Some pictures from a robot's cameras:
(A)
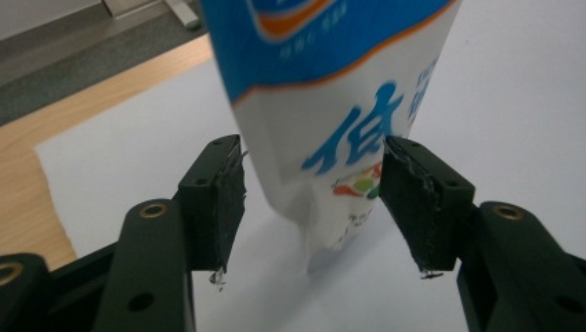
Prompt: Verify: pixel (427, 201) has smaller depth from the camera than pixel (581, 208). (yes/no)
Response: Yes

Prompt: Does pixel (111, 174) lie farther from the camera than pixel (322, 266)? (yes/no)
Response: Yes

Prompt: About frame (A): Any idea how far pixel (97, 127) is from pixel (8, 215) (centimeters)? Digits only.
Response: 8.2

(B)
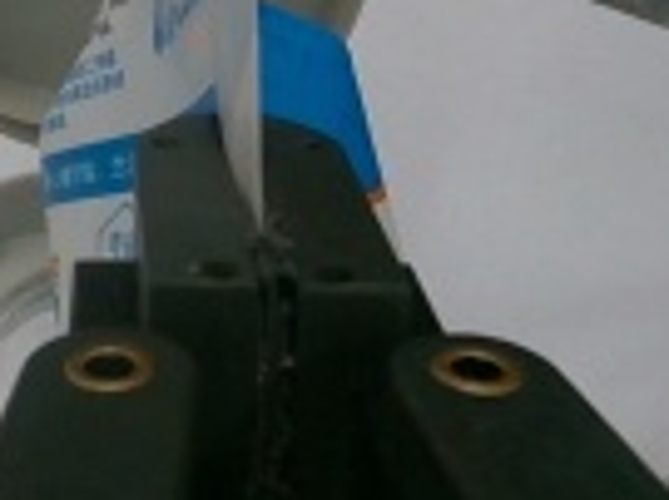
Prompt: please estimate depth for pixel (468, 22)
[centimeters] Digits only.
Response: 42.5

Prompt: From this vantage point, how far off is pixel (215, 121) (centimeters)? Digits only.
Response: 12.5

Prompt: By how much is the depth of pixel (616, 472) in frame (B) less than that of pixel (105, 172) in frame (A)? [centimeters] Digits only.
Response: 14.4

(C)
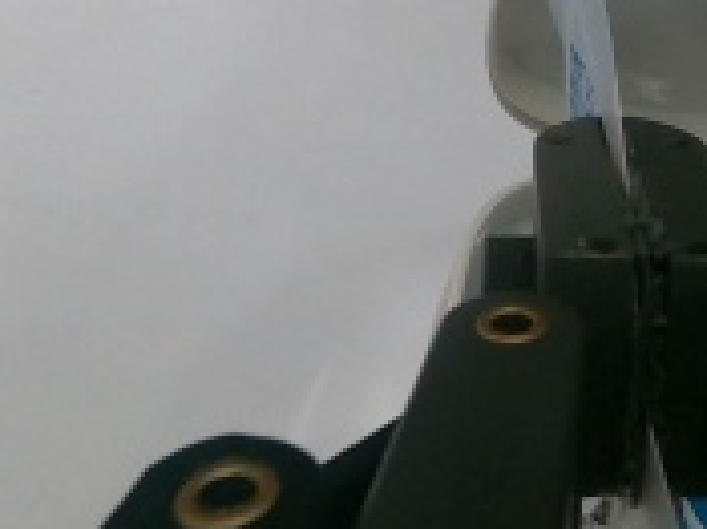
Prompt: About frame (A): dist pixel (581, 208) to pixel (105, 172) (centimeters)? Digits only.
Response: 32.9

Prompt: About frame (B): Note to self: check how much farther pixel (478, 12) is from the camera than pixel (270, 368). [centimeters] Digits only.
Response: 34.2

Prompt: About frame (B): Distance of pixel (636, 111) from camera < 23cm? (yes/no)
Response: No

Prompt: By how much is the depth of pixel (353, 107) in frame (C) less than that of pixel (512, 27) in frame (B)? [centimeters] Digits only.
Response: 12.6

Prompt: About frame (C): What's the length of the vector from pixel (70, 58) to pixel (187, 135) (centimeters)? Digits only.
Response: 4.8

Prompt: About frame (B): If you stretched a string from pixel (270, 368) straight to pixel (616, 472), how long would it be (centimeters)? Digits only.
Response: 3.0

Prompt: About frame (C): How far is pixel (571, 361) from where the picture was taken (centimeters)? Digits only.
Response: 7.3

